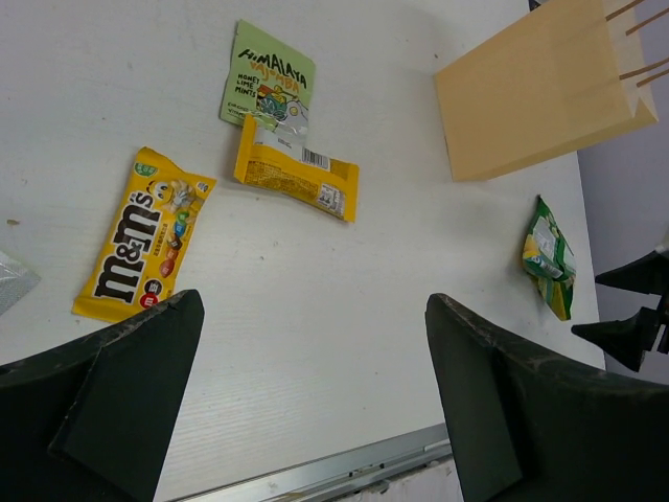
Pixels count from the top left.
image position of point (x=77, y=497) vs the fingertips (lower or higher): lower
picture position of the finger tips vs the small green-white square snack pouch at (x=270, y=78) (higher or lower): lower
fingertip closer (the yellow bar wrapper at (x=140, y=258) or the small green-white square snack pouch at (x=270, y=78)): the yellow bar wrapper
